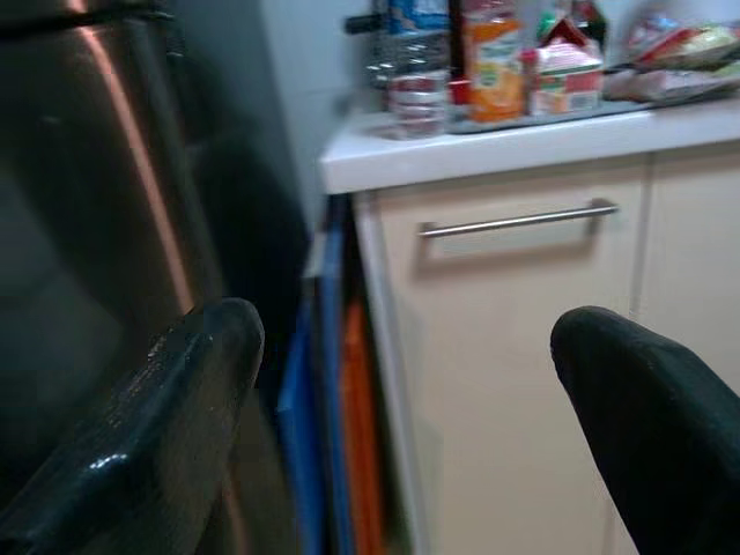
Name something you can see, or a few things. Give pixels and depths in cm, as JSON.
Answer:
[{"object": "bottles", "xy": [496, 59], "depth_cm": 48.4}]

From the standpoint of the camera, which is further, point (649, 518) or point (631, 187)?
point (631, 187)

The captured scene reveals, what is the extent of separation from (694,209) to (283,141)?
692 millimetres

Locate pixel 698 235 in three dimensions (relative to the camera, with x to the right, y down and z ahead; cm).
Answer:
(37.0, -5.0, 53.3)

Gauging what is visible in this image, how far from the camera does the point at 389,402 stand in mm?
628

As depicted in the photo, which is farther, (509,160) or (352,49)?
(352,49)

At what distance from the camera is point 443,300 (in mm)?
557

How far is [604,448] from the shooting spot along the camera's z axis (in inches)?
3.26

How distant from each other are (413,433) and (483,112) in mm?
427

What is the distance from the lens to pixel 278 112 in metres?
0.894

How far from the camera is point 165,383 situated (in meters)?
0.067

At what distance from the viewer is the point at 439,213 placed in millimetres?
505

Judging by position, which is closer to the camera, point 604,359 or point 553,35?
point 604,359

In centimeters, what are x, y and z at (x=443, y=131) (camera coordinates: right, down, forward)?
(7.2, -15.3, 48.5)

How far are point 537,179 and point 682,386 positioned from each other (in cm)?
45.8

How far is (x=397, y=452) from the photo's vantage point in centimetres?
67.0

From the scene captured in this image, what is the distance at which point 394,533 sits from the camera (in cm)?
76.4

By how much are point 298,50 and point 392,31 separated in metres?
0.494
